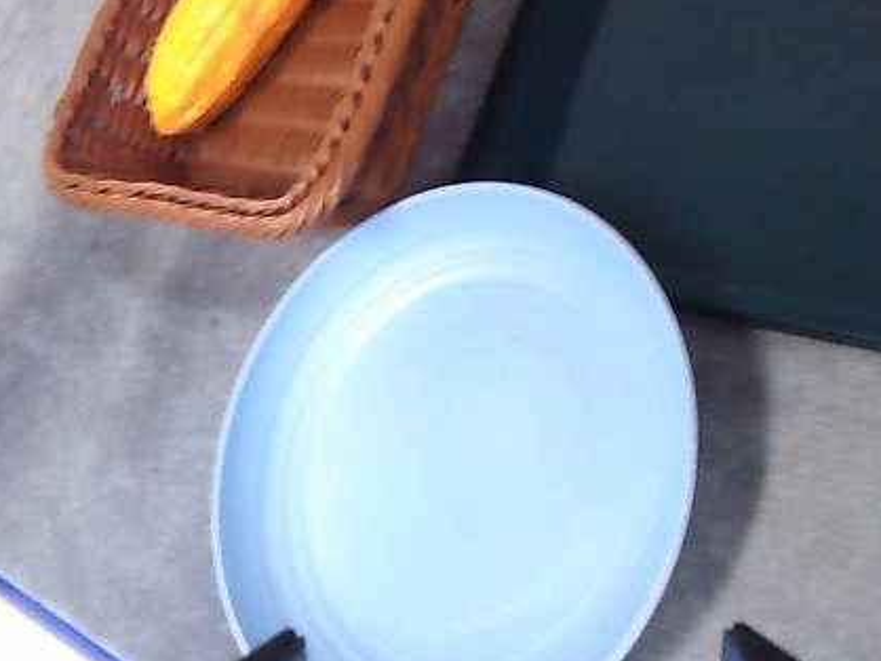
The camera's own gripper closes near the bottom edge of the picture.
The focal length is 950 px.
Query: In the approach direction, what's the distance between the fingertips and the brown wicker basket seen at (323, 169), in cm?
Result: around 24.5 centimetres
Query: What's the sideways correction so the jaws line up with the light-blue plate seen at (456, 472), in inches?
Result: 0.8 inches to the left
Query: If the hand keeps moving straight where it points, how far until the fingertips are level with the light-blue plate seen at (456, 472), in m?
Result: around 0.213 metres
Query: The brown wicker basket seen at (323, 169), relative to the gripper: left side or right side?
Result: left
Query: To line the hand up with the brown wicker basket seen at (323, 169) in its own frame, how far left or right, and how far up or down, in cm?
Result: 6.8 centimetres to the left, then 3.6 centimetres up
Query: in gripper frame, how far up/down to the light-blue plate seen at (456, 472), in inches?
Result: 2.7 inches down
